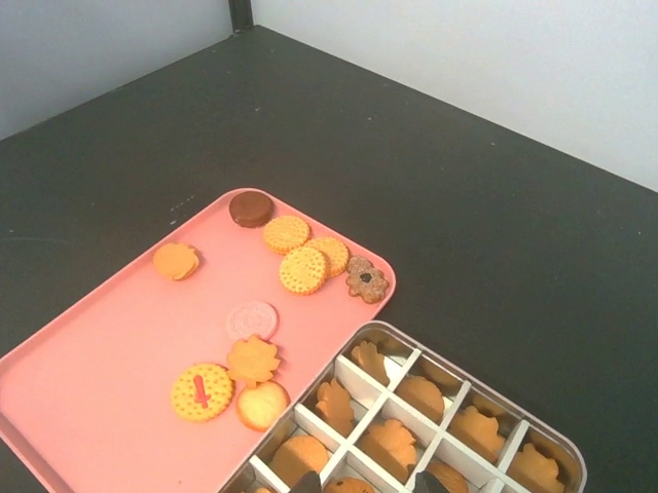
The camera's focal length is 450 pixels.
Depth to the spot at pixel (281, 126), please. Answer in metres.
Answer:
0.606
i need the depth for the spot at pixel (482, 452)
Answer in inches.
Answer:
12.0
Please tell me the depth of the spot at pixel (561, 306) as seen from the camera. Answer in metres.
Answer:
0.414
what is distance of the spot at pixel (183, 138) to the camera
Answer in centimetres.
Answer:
58.9
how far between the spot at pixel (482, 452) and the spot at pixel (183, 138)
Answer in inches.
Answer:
19.7
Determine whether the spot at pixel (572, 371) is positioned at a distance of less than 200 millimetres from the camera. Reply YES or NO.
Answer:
NO
